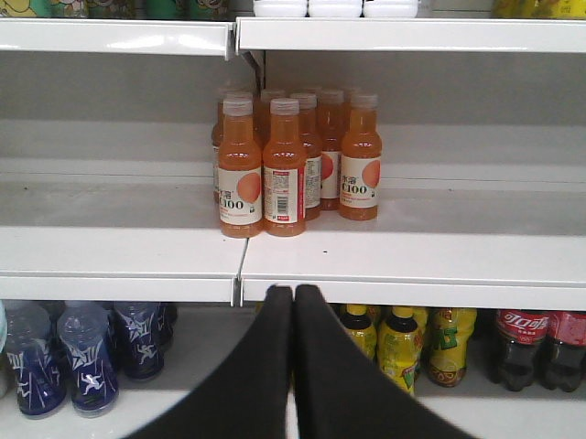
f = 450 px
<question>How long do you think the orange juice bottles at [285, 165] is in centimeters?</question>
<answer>19.9 cm</answer>
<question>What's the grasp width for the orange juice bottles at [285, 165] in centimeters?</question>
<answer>5.8 cm</answer>
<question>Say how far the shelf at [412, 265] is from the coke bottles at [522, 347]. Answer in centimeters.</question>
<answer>30.9 cm</answer>
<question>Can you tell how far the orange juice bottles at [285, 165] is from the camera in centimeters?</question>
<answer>63.1 cm</answer>
